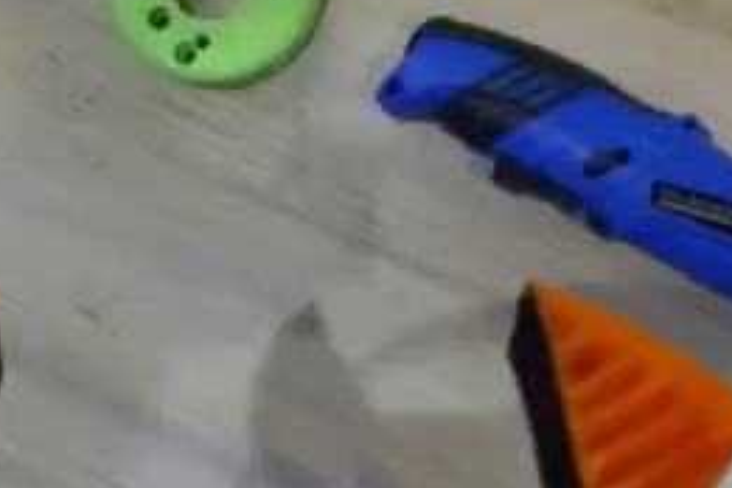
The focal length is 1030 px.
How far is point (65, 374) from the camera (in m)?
0.456
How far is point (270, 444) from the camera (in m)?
0.438
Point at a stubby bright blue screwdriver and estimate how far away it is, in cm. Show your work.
Pixel: (626, 164)
Opposite edges: (648, 252), (707, 131)
Size in pixels = √((707 − 648)² + (252 − 131)²) = 135 px
Actual size ≈ 4.9 cm
Distance from the camera = focal length × actual size ÷ size in pixels = 1030 × 4.9 ÷ 135 = 37.4 cm
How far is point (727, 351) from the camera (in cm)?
40.5
